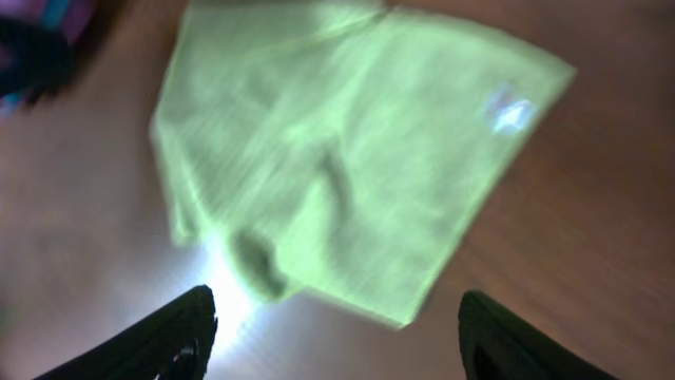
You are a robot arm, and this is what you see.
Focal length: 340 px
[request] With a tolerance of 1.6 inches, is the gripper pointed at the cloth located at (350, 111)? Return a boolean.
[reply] True
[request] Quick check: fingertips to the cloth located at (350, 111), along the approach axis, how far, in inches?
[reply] ~8.4 inches.
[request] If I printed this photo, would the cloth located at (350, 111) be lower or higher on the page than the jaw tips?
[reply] Higher.
